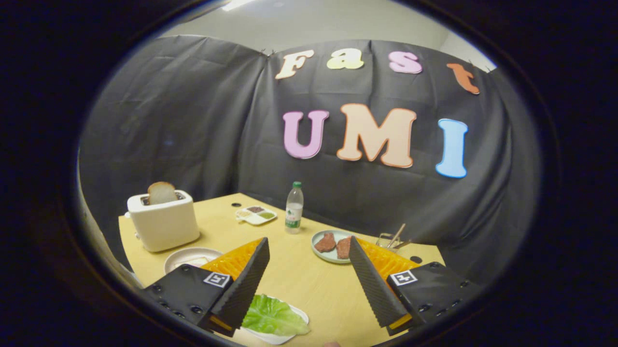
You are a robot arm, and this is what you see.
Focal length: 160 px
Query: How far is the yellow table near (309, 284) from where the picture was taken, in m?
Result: It's about 0.322m away.
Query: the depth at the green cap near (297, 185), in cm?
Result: It's 56.2cm away.
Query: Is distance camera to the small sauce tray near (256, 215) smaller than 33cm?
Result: nope
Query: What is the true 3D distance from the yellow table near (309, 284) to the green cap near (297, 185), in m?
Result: Close to 0.377m.
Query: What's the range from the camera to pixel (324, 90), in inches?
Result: The camera is 29.2in from pixel (324, 90).
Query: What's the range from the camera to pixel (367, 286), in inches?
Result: About 3.1in.
